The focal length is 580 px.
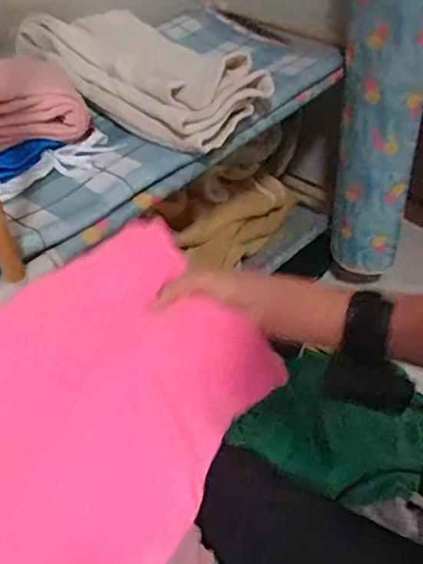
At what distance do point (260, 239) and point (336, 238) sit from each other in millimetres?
175

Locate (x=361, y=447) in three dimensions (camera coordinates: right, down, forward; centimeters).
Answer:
(20.6, 22.6, 79.6)

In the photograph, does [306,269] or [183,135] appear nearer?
[183,135]

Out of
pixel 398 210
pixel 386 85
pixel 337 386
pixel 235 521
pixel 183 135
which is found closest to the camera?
pixel 337 386

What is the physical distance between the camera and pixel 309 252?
1302 millimetres

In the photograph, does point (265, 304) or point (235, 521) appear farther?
point (235, 521)

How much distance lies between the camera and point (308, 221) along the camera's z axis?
135.1 centimetres

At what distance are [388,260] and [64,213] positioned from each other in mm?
742

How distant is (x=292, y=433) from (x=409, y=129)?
0.557m

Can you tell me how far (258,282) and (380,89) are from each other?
646mm

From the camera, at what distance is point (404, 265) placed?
1.522 metres

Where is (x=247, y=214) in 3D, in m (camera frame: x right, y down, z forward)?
(0.076, -0.143, 1.216)

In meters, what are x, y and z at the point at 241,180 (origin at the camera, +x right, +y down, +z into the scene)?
(0.064, -0.218, 1.231)

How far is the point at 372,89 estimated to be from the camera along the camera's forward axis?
99.5 cm

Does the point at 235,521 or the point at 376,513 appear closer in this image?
the point at 235,521

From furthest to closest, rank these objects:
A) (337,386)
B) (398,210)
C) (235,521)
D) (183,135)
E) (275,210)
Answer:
(275,210)
(398,210)
(183,135)
(235,521)
(337,386)

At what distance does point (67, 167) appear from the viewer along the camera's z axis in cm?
80.9

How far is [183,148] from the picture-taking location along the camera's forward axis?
81.9 centimetres

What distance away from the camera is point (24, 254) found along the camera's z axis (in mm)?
698

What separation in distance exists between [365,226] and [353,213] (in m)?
0.050

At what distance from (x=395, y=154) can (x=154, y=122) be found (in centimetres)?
44.2

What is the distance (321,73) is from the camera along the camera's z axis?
1011 millimetres

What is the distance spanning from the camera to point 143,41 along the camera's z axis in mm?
927
